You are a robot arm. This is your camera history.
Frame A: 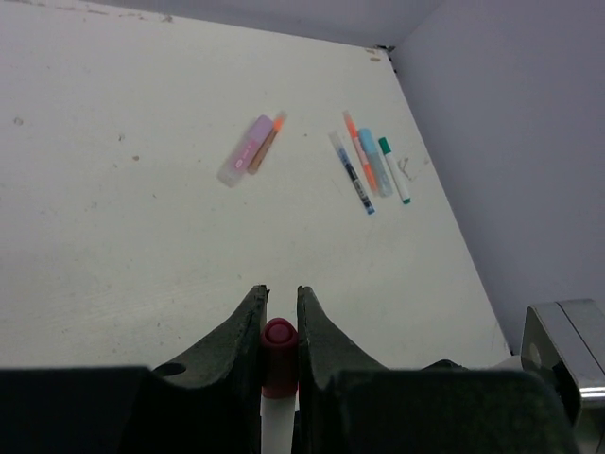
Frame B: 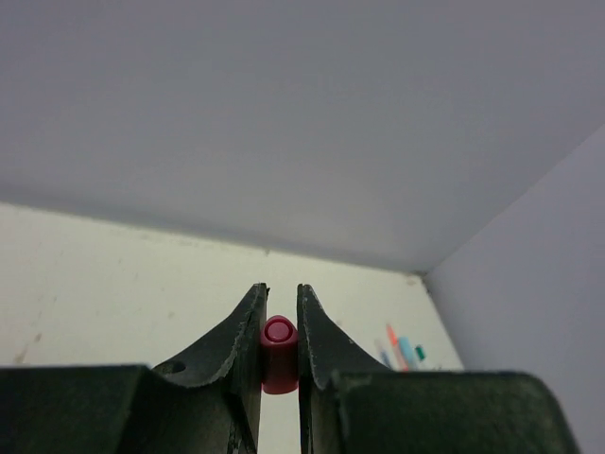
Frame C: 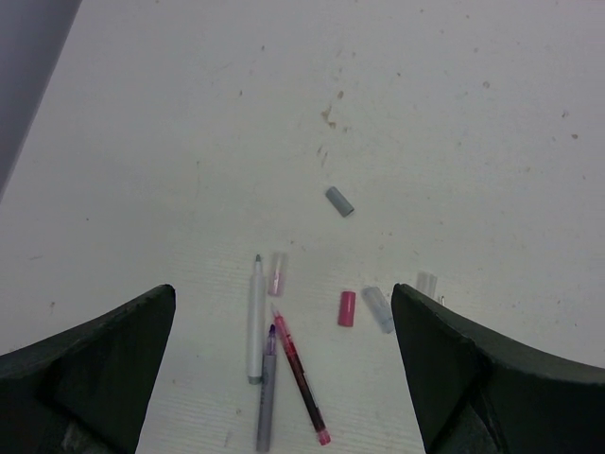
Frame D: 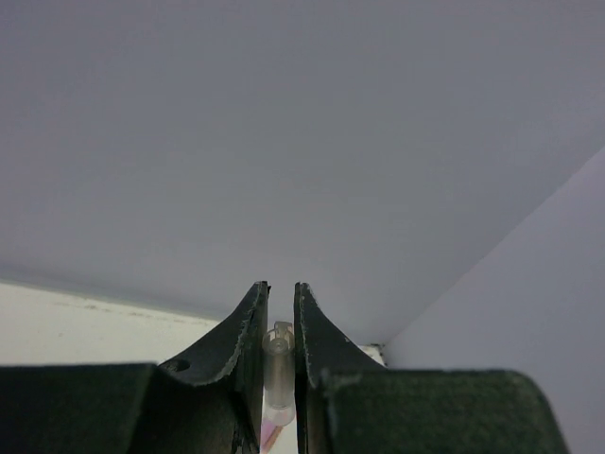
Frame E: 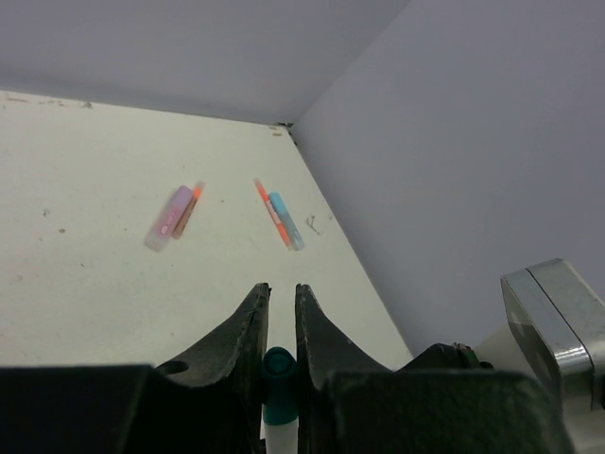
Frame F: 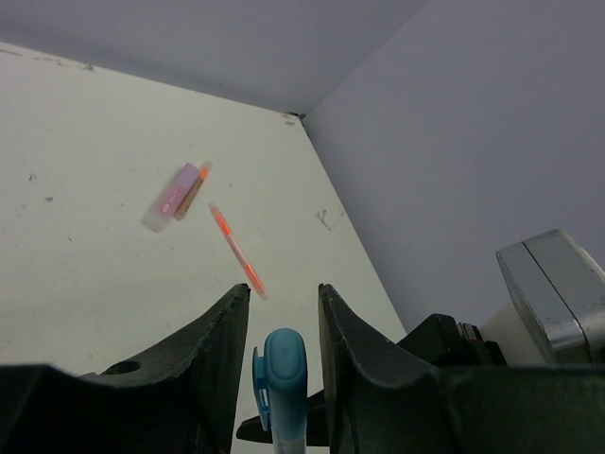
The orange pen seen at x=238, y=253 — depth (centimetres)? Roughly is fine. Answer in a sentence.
Measured from the camera, the orange pen seen at x=238, y=253 is 50 cm away.
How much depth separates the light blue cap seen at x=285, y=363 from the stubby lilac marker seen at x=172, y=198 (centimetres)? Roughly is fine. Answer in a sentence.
The stubby lilac marker seen at x=172, y=198 is more remote from the camera than the light blue cap seen at x=285, y=363 by 34 cm.
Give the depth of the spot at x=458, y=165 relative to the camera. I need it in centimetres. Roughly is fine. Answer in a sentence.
The z-distance from the camera to the spot at x=458, y=165 is 69 cm.
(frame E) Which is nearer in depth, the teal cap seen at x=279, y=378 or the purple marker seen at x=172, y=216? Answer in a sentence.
Weighing the teal cap seen at x=279, y=378 against the purple marker seen at x=172, y=216 for camera distance, the nearer is the teal cap.
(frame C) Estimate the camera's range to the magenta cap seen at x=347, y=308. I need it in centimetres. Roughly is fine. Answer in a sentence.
By my estimate, the magenta cap seen at x=347, y=308 is 33 cm from the camera.
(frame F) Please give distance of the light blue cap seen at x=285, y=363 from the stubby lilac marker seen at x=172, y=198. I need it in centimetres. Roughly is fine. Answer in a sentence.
The vector from the light blue cap seen at x=285, y=363 to the stubby lilac marker seen at x=172, y=198 has a length of 39 cm.
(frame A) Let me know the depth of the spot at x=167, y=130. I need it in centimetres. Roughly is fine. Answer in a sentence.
By my estimate, the spot at x=167, y=130 is 43 cm from the camera.
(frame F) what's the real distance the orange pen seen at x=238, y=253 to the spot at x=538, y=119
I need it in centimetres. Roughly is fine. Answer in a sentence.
Going straight from the orange pen seen at x=238, y=253 to the spot at x=538, y=119 covers 54 cm.
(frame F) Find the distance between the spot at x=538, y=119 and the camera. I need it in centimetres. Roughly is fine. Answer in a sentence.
The spot at x=538, y=119 appears at a camera distance of 61 cm.
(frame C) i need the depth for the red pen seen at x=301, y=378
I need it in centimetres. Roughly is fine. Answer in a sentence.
The red pen seen at x=301, y=378 sits 31 cm from the camera.
